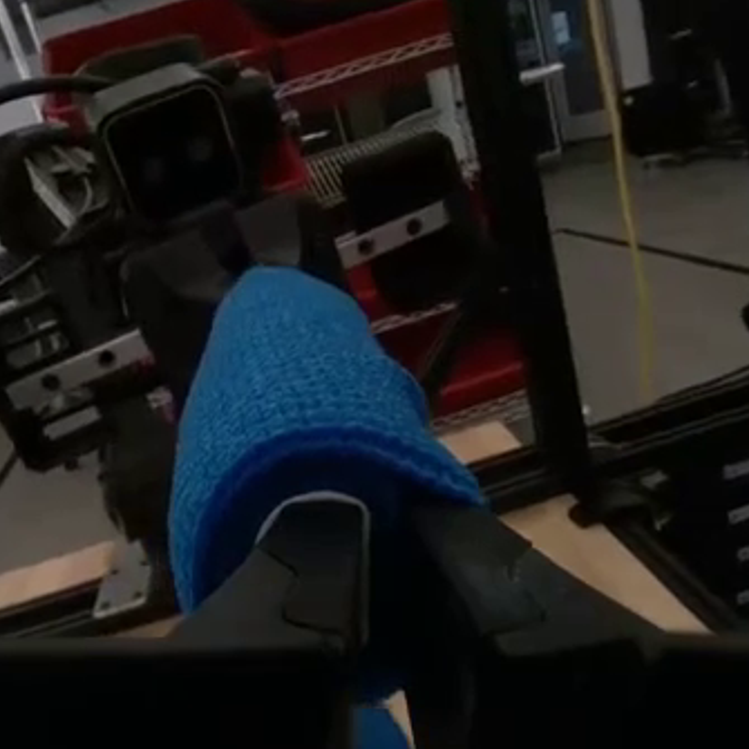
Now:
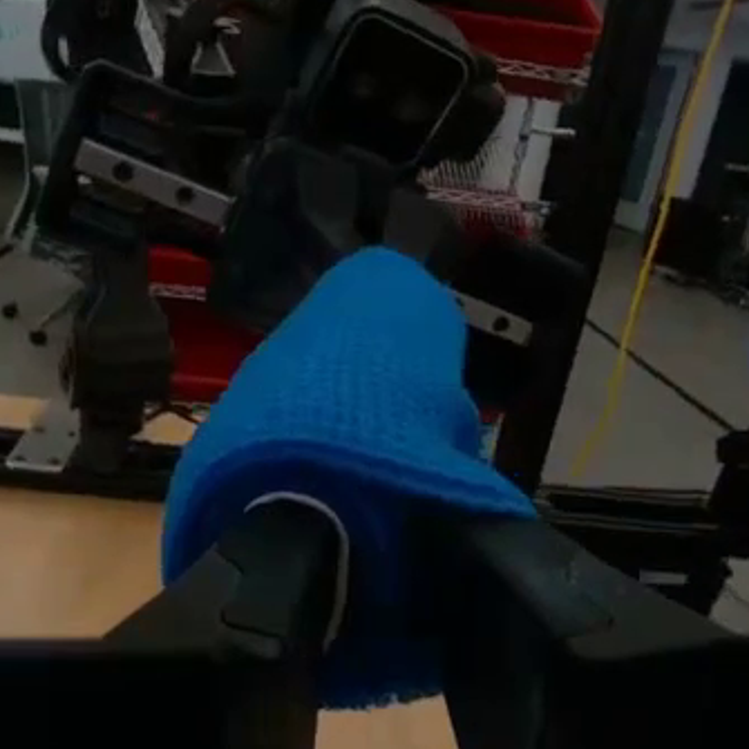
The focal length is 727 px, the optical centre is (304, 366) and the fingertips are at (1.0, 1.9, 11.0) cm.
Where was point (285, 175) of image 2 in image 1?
[152, 282]
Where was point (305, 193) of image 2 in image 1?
[173, 280]
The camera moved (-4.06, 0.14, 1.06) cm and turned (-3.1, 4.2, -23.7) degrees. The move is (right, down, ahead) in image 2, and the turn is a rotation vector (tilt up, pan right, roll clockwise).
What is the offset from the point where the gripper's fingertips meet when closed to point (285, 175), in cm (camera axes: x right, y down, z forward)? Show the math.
In image 1: (152, 282)
Lens distortion: small
With the camera's turn undone = (152, 282) rotated by (3.1, -4.2, 23.7) degrees = (151, 175)
Disparity in x = 151 - 285 = -134 px
Pixels from centre = 151 - 304 = -153 px
Depth = (focal length * move right - pixels from centre * move ahead) / disparity = (727 * (-4.06) - (-153) * 1.06) / (-134) = (-2951.62 - (-162.18)) / (-134) = -2789.44 / (-134) = 20.8 cm
Right of the camera = (x - centre x) * depth / focal length = (285 - 304) * 20.8 / 727 = -0.5 cm
Down from the camera = (y - centre y) * depth / focal length = (175 - 366) * 20.8 / 727 = -5.5 cm
Offset = (right, down, depth) - fingertips = (-0.5, -5.5, 20.8) - (1.0, 1.9, 11.0) = (-1.5, -7.4, 9.8) cm
Between the fingers? no
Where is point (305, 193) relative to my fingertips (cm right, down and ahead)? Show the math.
In image 1: (173, 280)
Lens distortion: small
With the camera's turn undone = (173, 280) rotated by (3.1, -4.2, 23.7) degrees = (172, 182)
Disparity in x = 172 - 305 = -133 px
Pixels from centre = 172 - 304 = -132 px
Depth = (focal length * move right - pixels from centre * move ahead) / disparity = (727 * (-4.06) - (-132) * 1.06) / (-133) = (-2951.62 - (-139.92)) / (-133) = -2811.7 / (-133) = 21.1 cm
Right of the camera = (x - centre x) * depth / focal length = (305 - 304) * 21.1 / 727 = 0.0 cm
Down from the camera = (y - centre y) * depth / focal length = (193 - 366) * 21.1 / 727 = -5.0 cm
Offset = (right, down, depth) - fingertips = (0.0, -5.0, 21.1) - (1.0, 1.9, 11.0) = (-1.0, -6.9, 10.1) cm
Between the fingers? no
